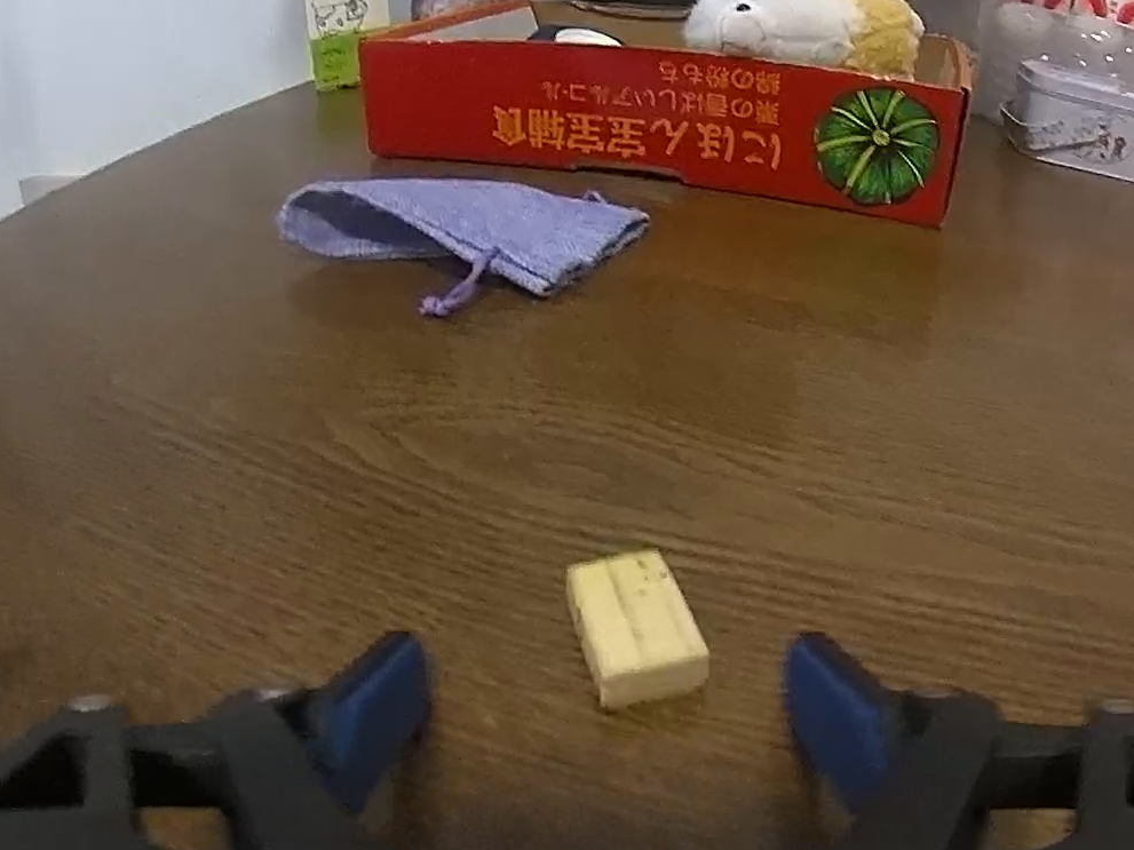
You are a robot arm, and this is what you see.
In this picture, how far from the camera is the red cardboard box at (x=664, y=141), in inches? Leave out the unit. 16.0
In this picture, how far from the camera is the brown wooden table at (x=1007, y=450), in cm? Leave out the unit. 23.4
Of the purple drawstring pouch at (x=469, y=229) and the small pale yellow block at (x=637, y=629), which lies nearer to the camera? small pale yellow block
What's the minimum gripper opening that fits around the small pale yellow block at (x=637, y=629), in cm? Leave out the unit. 2.3
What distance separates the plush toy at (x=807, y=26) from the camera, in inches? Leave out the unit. 14.3
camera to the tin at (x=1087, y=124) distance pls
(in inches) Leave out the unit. 19.2
